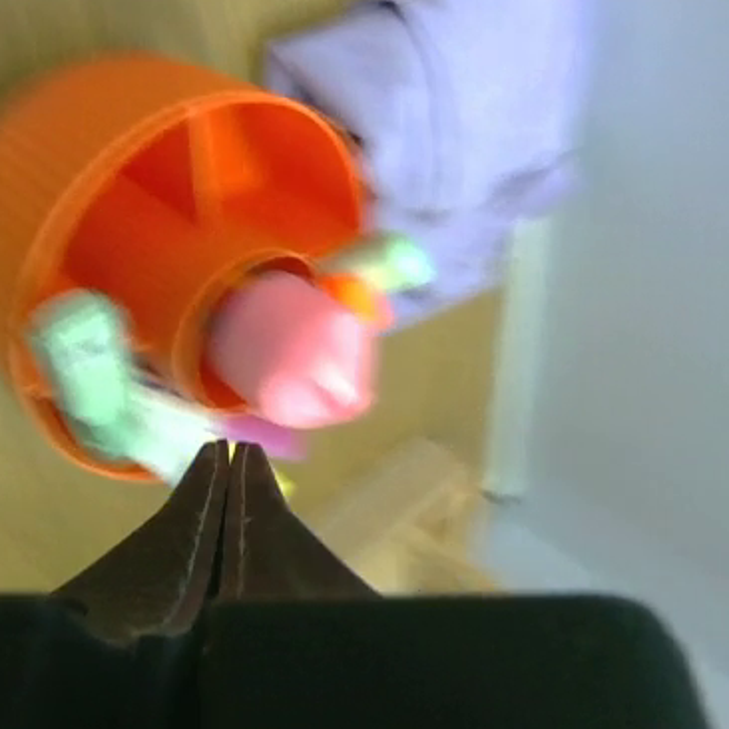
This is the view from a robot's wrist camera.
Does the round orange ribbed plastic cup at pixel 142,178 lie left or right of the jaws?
Left, that's it.
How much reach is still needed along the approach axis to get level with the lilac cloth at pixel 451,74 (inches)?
10.9 inches.
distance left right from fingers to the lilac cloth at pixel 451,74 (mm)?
About 101 millimetres right, I think.
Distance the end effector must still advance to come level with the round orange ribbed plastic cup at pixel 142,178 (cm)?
Approx. 14.8 centimetres.
